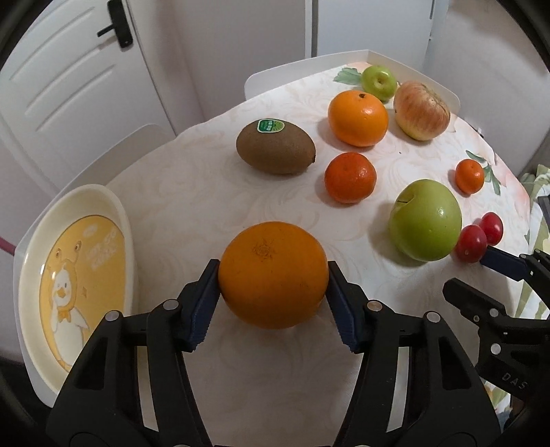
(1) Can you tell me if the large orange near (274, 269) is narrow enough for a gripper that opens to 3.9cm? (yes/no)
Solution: No.
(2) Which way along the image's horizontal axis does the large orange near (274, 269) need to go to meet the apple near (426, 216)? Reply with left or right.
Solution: Right.
